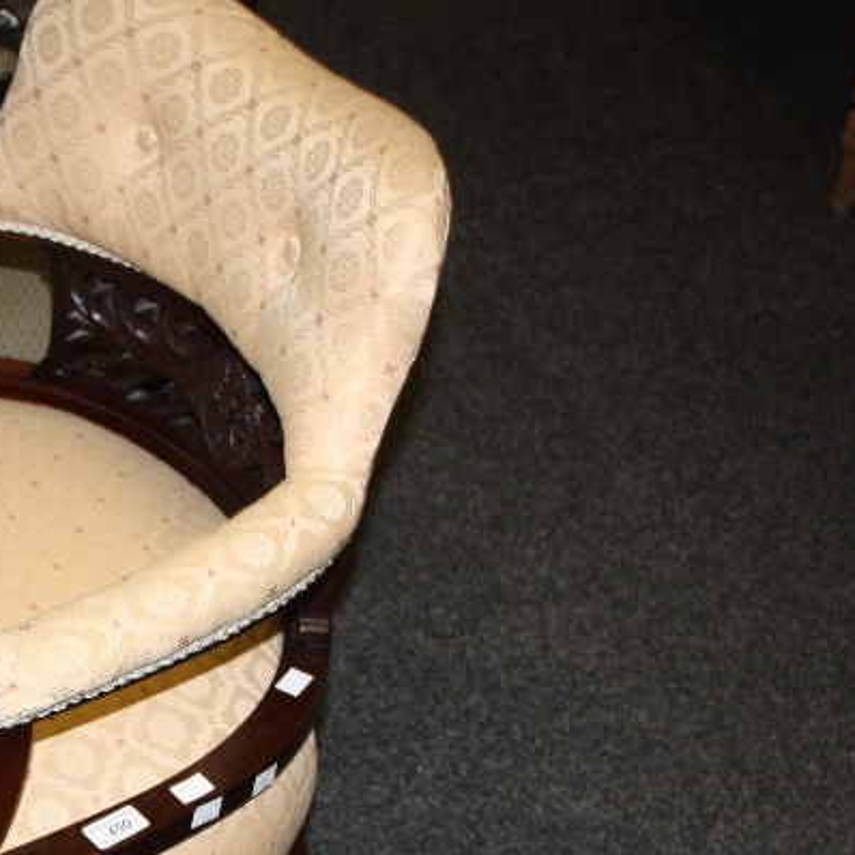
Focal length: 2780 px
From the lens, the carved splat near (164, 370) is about 193 centimetres away.
